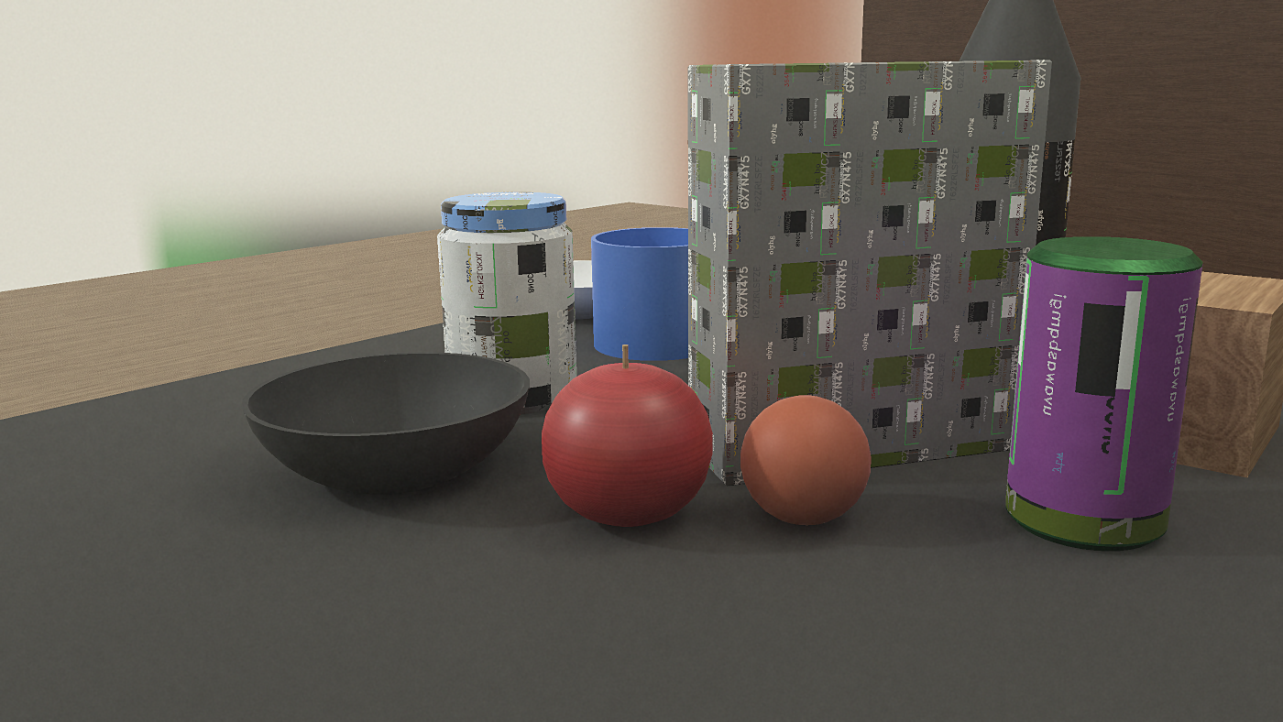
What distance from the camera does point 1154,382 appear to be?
1.348 feet

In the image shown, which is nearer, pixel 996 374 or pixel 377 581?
pixel 377 581

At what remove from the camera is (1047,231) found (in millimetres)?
634

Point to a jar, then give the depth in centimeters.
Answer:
(510, 286), 58.9 centimeters

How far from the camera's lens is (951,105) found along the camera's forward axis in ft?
1.598

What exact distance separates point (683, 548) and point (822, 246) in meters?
0.155

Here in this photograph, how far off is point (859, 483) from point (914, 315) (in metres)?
0.109

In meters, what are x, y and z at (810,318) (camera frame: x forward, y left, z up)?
(0.495, -0.080, 0.020)

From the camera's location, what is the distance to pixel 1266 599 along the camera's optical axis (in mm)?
393

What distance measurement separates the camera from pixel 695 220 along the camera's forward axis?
1.690ft

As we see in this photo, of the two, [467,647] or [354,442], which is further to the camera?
[354,442]

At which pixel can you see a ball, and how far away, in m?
(805, 460), 0.433 m

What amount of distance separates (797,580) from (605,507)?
84 millimetres

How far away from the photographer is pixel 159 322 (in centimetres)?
378.2

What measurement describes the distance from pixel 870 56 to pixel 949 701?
5986 mm

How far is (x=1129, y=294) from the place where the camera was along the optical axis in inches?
15.79

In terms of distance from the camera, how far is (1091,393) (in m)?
0.415

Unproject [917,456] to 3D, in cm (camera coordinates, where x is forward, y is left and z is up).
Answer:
(53.2, -14.0, -4.9)

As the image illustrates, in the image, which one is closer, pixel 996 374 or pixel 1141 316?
pixel 1141 316
